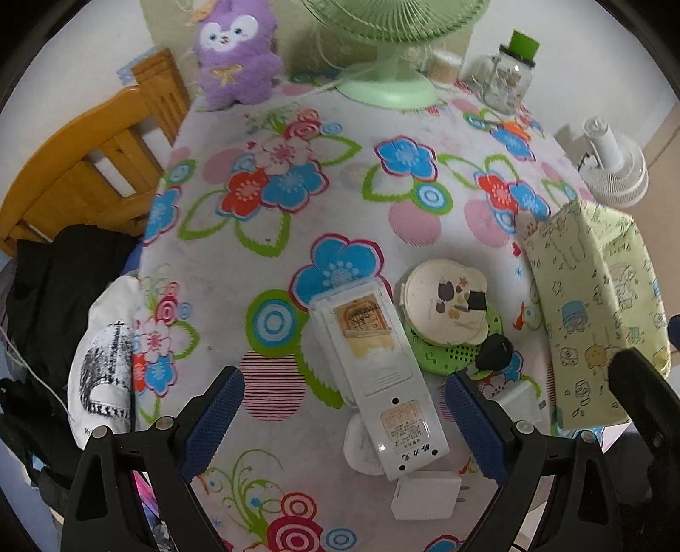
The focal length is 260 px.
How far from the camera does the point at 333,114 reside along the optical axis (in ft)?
1.009

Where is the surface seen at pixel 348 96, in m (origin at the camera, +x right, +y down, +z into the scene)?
(0.008, -0.316, 0.324)

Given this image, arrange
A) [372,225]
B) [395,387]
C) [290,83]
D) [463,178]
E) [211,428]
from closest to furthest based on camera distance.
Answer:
[211,428] → [395,387] → [372,225] → [463,178] → [290,83]

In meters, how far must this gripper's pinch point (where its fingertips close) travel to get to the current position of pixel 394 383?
0.043

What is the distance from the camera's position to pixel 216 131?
299 millimetres

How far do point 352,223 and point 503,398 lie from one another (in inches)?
8.29

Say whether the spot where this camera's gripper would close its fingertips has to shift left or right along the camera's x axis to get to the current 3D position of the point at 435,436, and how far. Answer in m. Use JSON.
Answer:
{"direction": "right", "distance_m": 0.059}

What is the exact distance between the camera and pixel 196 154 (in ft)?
0.929

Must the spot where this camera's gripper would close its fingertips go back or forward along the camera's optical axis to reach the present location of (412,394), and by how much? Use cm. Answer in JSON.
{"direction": "forward", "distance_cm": 2.0}

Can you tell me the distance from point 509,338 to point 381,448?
0.533 feet

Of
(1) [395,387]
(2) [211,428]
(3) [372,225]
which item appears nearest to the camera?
(2) [211,428]

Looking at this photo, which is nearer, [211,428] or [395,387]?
[211,428]

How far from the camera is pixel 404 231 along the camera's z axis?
0.797 feet

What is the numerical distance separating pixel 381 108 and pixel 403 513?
1.574 ft

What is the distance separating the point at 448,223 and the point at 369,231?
86 mm

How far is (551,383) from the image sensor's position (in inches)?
7.70

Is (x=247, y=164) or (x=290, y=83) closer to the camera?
(x=247, y=164)

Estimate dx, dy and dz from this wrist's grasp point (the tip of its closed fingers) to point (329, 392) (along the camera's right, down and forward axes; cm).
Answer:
(-1.1, 4.1, 6.6)

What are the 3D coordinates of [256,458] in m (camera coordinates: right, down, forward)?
(-0.071, 0.133, 0.177)

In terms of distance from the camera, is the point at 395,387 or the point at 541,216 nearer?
the point at 395,387

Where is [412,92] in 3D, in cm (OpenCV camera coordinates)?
(11.2, -32.6, 31.2)

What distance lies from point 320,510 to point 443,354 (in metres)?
0.169

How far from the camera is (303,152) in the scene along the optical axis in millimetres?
278

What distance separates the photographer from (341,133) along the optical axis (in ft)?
0.956

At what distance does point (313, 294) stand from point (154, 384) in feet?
0.585

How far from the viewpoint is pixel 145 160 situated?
402 mm

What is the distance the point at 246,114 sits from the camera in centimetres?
31.3
